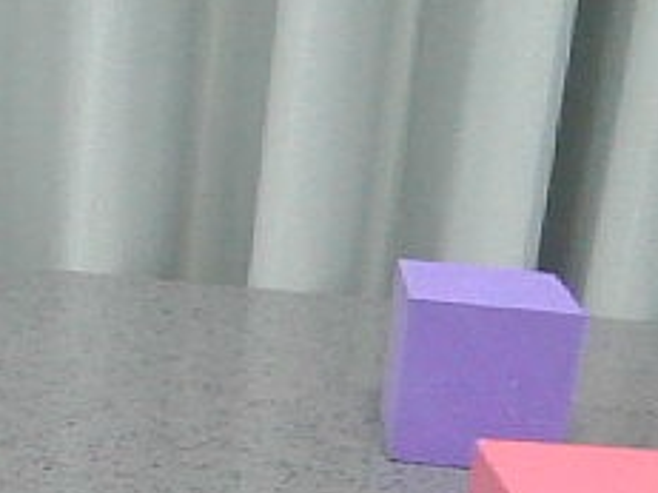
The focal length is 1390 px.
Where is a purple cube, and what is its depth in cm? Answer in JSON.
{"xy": [488, 337], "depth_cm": 47.6}
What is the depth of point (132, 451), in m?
0.475
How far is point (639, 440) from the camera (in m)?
0.537
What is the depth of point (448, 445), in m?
0.488
